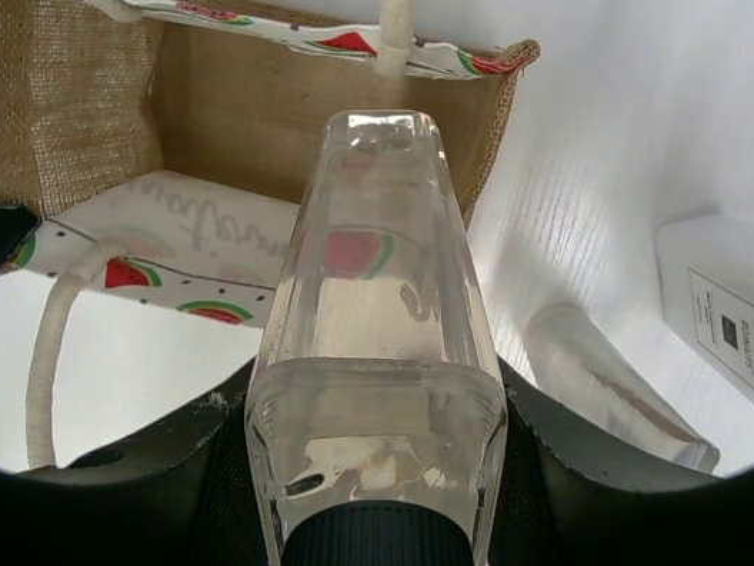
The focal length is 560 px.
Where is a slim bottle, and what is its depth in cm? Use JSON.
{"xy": [379, 405], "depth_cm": 8.9}
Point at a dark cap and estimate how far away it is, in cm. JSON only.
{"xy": [359, 552], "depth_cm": 7.6}
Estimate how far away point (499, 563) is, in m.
0.10
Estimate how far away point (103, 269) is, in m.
0.24
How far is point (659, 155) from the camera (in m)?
0.35
